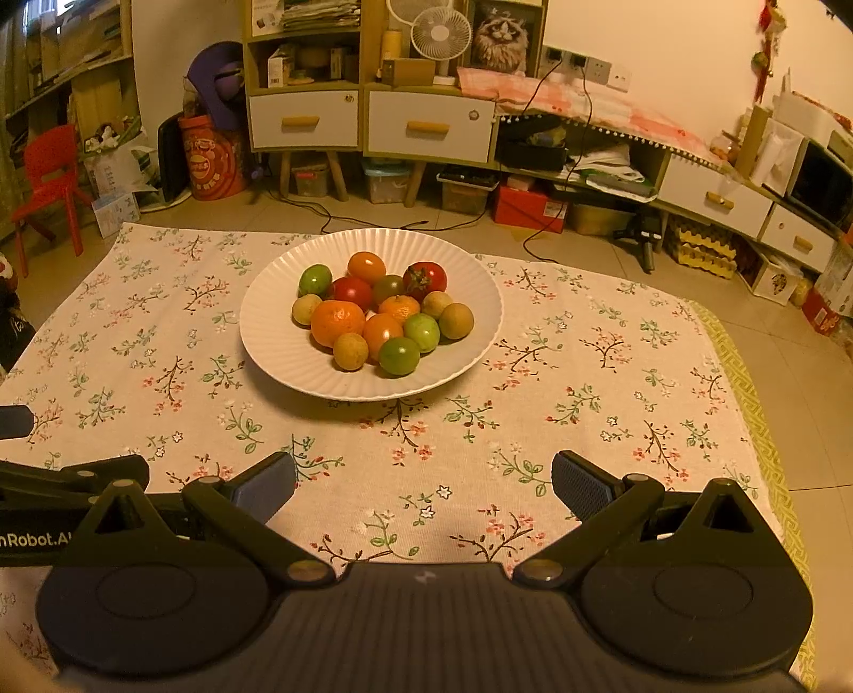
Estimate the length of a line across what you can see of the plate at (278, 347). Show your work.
Physical size: about 20.9 cm
Edges: (240, 330), (502, 299)
Size in the image = sqrt((502 - 240)^2 + (330 - 299)^2) = 264 px
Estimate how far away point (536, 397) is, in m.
0.30
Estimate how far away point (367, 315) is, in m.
0.34
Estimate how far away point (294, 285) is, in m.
0.34
